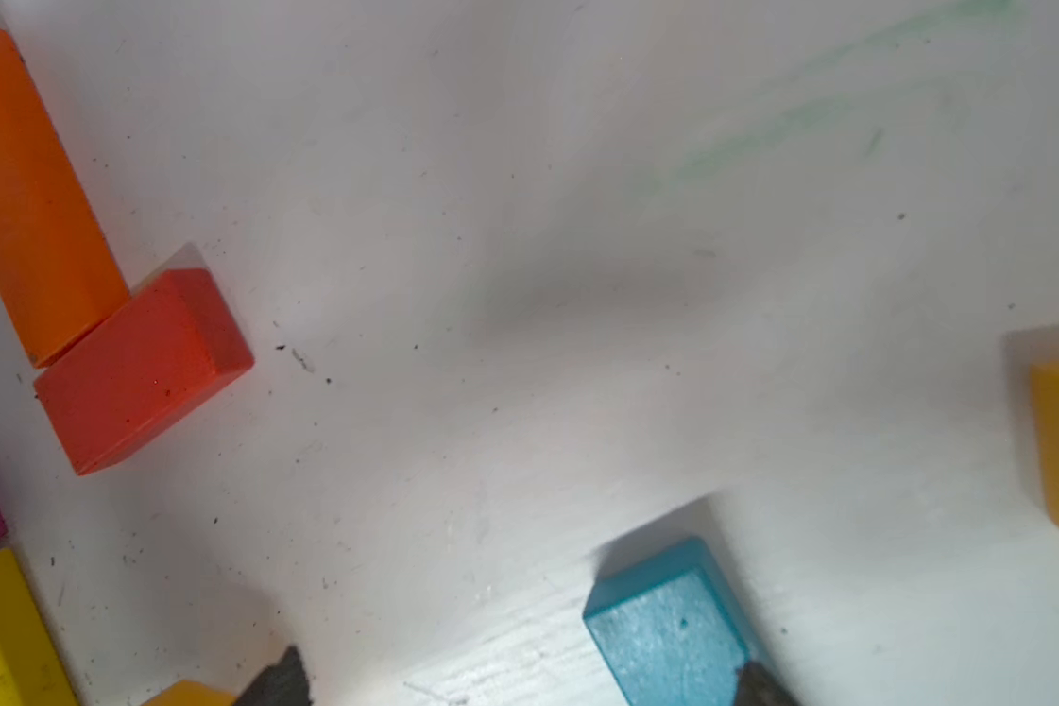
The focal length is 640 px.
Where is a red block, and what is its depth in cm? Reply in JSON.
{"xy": [165, 350], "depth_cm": 16.6}
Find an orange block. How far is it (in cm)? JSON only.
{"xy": [58, 279], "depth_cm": 17.6}
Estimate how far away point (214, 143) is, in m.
0.17
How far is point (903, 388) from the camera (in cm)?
13.1
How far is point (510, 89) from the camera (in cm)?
14.8
